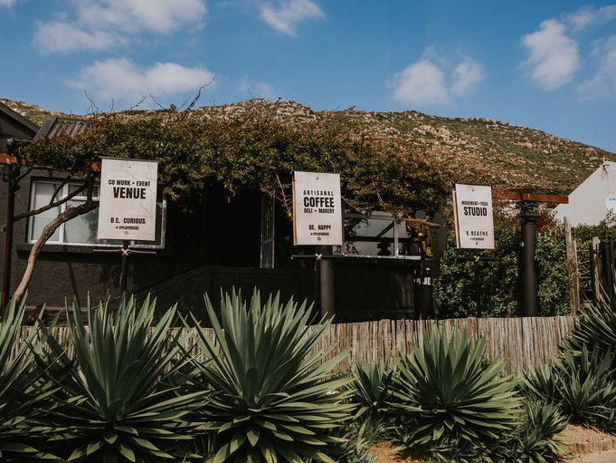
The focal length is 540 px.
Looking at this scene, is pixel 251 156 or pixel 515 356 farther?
pixel 251 156

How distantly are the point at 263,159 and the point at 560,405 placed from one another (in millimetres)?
6101

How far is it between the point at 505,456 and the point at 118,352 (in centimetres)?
387

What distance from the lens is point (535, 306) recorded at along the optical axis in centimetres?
980

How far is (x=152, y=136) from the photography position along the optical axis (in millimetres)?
9908

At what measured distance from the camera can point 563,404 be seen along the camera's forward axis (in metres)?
6.85

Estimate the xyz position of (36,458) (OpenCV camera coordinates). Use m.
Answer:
(-1.94, 1.62, 3.83)

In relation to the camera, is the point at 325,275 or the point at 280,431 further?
the point at 325,275

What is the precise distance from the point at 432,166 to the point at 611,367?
15.6ft

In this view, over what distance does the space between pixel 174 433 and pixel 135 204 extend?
397 centimetres

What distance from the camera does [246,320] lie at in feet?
14.8

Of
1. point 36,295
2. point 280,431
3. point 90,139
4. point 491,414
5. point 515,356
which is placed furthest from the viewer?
point 36,295

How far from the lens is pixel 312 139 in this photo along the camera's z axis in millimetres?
9985

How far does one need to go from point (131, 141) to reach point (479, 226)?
20.8ft

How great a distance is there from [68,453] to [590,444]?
5452 millimetres

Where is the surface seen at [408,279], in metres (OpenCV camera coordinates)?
(2.36, 1.12, 12.64)

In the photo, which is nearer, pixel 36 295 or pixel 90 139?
pixel 90 139

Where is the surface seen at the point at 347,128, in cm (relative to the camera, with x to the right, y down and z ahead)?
(81, -210, 1098)

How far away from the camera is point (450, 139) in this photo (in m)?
56.4

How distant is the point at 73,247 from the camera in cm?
1208

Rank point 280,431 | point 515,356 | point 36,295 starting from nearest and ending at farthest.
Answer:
point 280,431, point 515,356, point 36,295

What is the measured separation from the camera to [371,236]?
41.8ft

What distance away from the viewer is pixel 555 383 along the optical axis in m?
7.01
